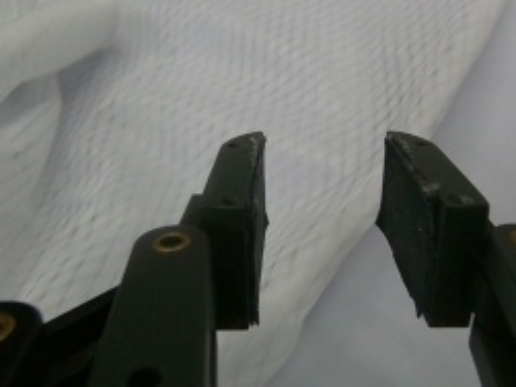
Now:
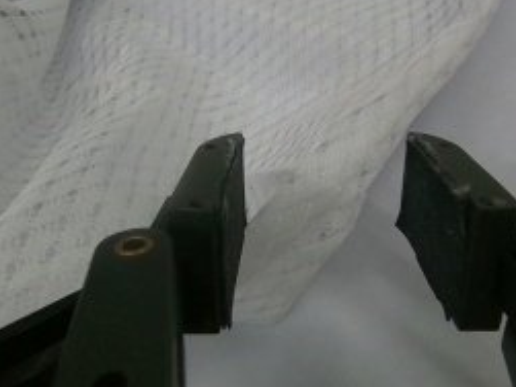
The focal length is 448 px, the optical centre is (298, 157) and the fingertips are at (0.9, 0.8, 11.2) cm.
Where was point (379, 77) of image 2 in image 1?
[345, 187]
